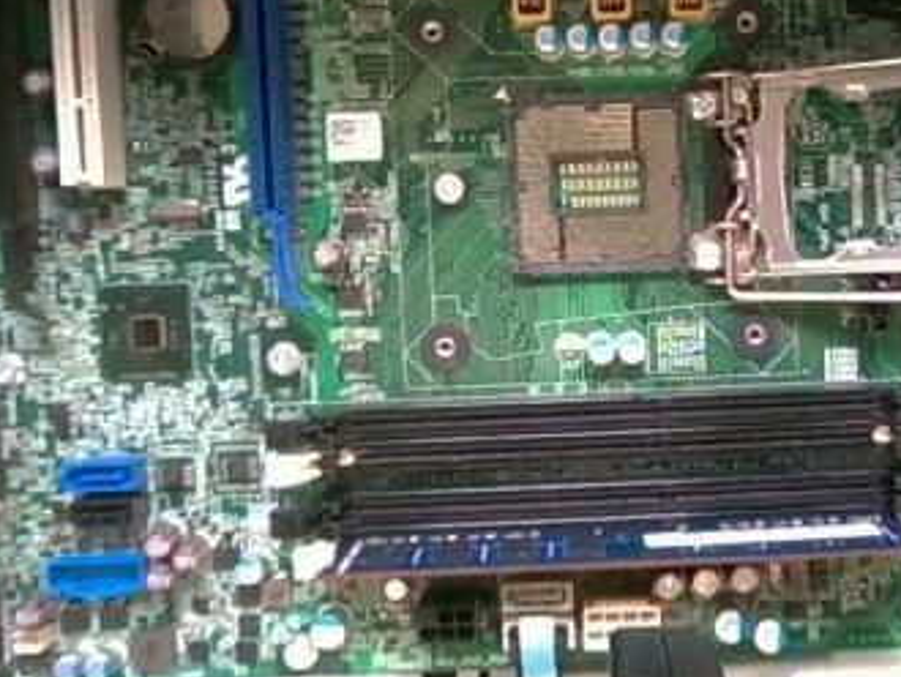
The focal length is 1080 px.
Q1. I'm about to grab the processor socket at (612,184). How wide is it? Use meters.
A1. 0.041

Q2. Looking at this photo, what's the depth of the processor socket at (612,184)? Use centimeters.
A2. 25.9

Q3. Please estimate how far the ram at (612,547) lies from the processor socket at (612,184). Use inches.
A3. 3.4

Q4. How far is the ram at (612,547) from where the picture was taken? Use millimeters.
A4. 245

